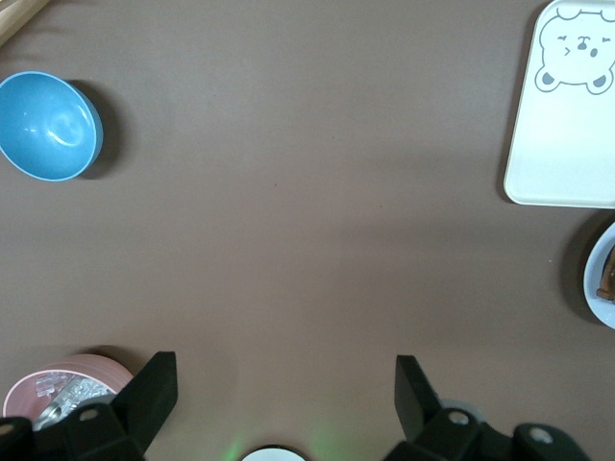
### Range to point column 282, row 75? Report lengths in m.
0.493 m

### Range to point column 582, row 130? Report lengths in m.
0.513 m

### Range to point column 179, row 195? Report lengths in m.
0.538 m

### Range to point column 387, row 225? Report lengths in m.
0.551 m

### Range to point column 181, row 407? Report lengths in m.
0.642 m

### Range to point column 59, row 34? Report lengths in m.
0.478 m

